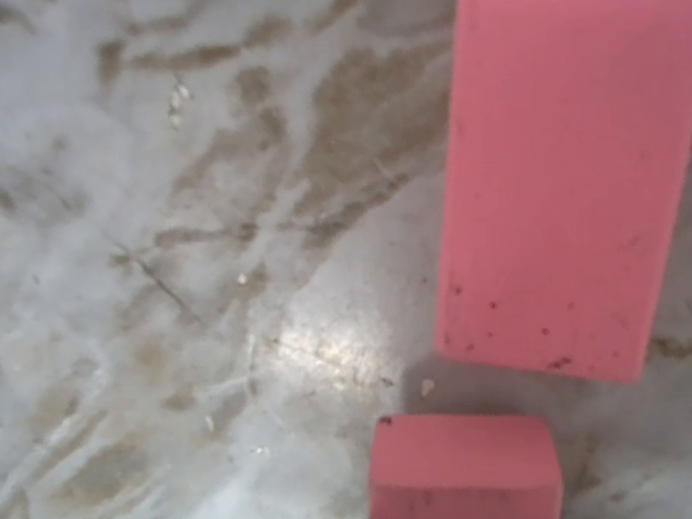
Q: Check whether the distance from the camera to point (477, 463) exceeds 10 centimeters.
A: No
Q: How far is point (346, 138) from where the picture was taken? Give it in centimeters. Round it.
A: 8 centimeters
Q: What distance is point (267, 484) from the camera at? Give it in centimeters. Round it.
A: 11 centimeters
